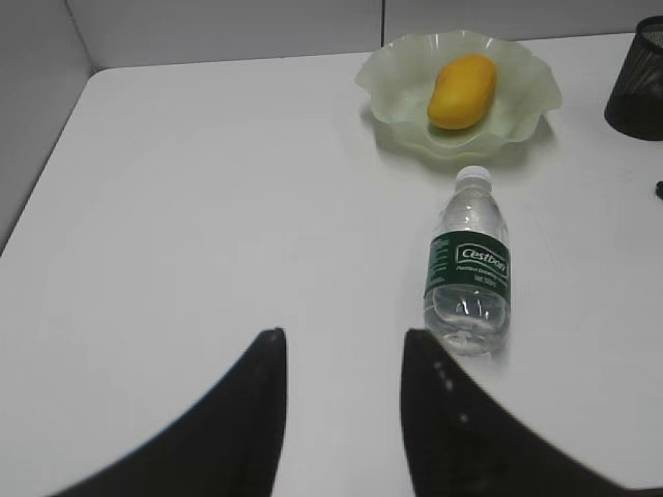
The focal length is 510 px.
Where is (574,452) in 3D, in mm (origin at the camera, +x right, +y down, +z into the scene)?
(159, 146, 336)

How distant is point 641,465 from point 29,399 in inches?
16.71

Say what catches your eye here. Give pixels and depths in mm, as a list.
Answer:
- plate (399, 87): 610 mm
- mango (463, 90): 544 mm

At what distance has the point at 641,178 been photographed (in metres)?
0.510

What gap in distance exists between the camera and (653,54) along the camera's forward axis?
498 mm

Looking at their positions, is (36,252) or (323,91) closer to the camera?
(36,252)

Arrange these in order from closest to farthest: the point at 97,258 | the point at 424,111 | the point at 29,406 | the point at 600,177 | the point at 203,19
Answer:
the point at 29,406
the point at 97,258
the point at 600,177
the point at 424,111
the point at 203,19

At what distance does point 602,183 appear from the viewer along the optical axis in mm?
508

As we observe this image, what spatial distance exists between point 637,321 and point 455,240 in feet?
0.531

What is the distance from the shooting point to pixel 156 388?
0.379 m

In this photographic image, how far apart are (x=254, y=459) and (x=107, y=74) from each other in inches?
28.39

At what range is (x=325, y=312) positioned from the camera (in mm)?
417

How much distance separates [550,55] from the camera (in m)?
0.675

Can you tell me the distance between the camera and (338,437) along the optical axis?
0.348 metres

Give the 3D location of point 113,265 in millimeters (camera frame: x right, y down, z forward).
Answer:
(-197, 32, 462)

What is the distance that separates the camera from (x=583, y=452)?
0.336 m

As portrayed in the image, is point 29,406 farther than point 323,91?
No

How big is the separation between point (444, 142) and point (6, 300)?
445 mm
